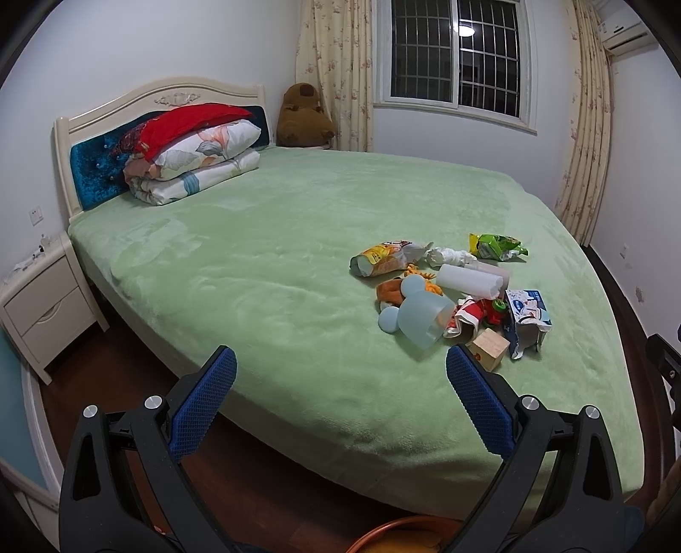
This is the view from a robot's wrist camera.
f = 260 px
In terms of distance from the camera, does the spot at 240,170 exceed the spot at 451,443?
yes
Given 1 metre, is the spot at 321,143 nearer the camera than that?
no
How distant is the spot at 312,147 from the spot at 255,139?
1.07 metres
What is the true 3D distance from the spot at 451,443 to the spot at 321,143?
2.51 metres
